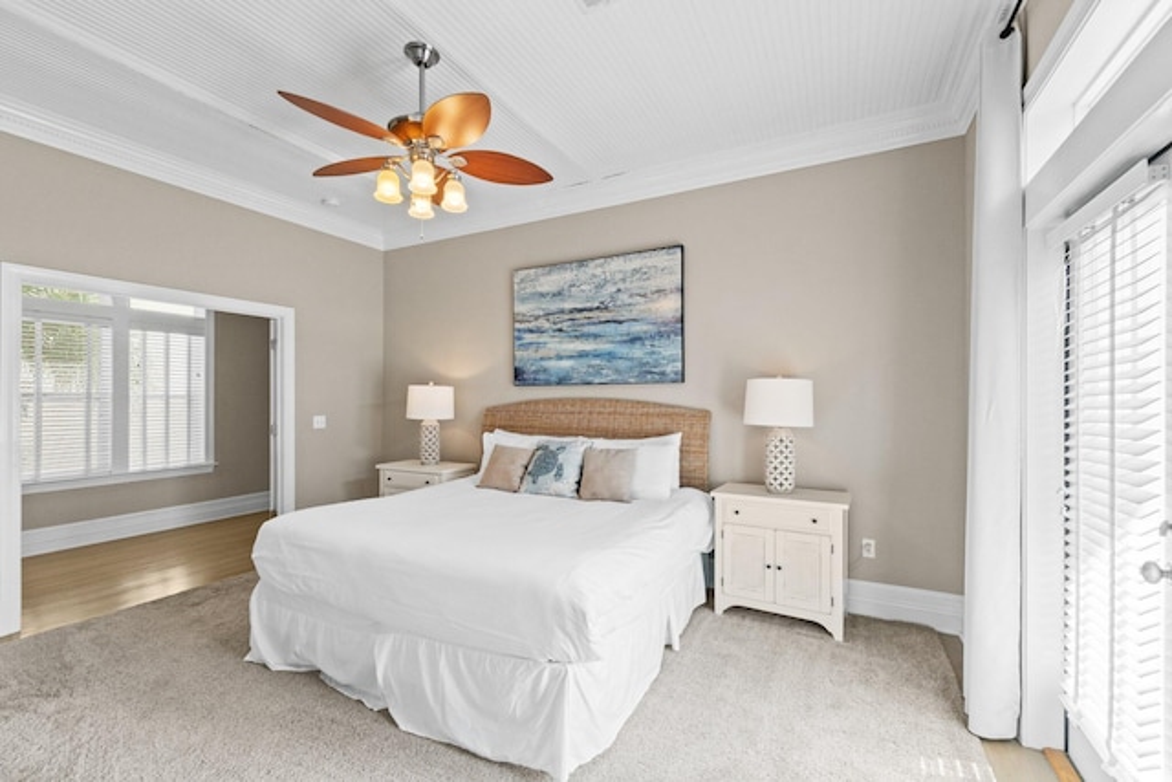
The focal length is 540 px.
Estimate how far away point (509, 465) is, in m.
3.479
